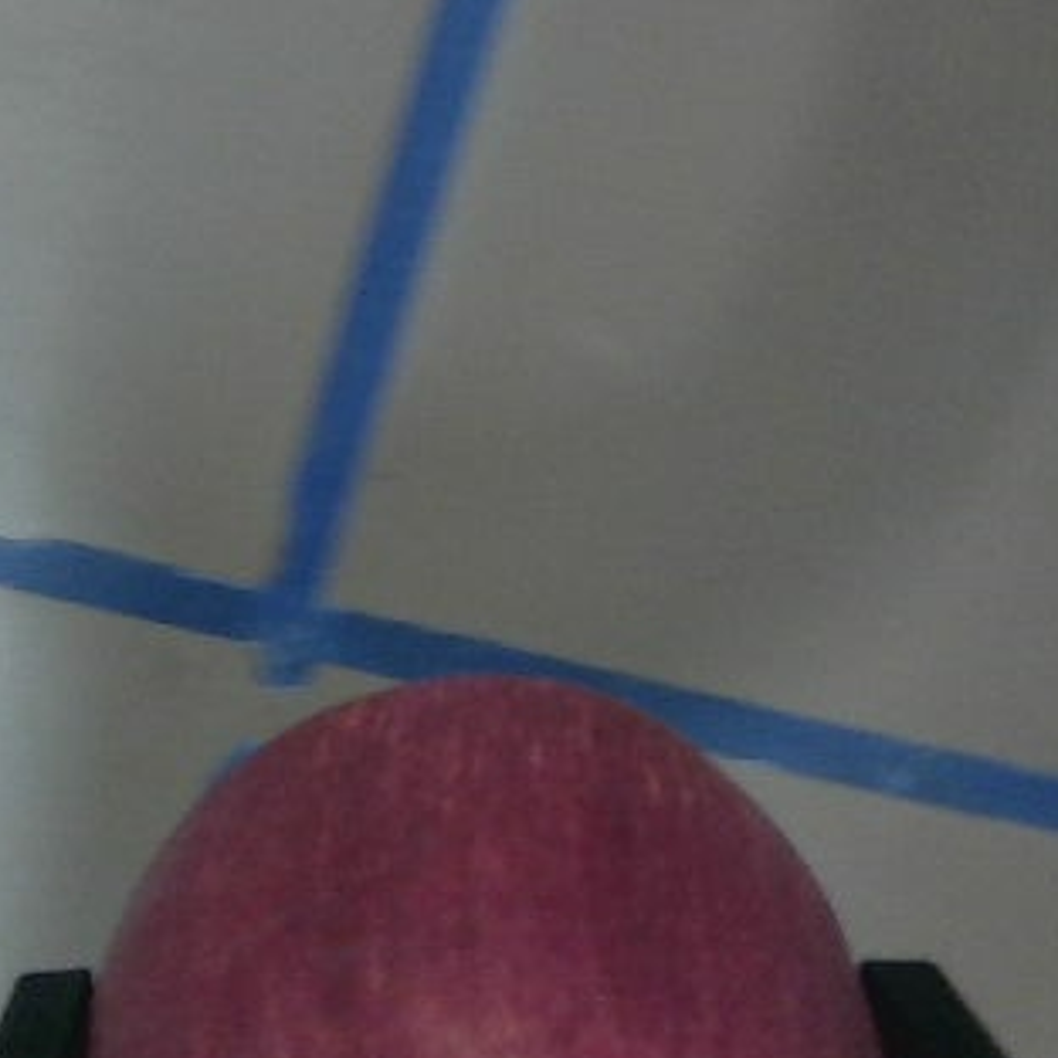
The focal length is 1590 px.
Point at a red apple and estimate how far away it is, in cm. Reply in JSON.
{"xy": [479, 985], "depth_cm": 12.5}
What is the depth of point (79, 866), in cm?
28.5
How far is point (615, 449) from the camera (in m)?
0.263
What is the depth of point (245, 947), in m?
0.134
